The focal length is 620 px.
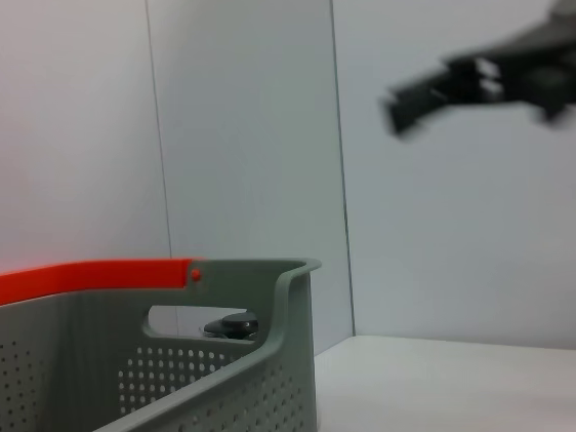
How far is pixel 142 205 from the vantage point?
0.606m

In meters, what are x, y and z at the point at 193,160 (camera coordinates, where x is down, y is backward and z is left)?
(-0.059, -0.667, 0.101)

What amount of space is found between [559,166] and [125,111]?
539 millimetres

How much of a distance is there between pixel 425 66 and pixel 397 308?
1.141 feet

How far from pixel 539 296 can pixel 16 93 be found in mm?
671

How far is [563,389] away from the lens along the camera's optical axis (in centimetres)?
67.4

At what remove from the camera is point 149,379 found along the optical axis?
1.653ft

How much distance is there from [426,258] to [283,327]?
23.03 inches

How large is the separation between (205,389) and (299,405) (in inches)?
4.42

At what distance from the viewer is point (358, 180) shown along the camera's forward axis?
3.052 feet

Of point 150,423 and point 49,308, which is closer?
point 150,423

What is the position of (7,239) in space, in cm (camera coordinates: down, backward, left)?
(1.9, -48.8, 21.9)

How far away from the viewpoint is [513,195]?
832mm

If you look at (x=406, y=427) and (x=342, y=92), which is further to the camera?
(x=342, y=92)

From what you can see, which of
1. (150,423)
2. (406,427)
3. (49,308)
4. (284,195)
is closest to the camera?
(150,423)

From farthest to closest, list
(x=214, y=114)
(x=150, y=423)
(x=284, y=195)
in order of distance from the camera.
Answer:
1. (x=284, y=195)
2. (x=214, y=114)
3. (x=150, y=423)

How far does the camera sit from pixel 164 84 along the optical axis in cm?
63.5

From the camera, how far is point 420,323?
914 millimetres

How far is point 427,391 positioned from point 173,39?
1.536 ft

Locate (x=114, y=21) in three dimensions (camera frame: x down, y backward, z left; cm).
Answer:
(-18.0, -58.3, 16.1)

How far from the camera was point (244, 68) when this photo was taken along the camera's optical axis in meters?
0.745

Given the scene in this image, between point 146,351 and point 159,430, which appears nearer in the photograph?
point 159,430

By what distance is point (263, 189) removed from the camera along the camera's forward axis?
0.771 meters
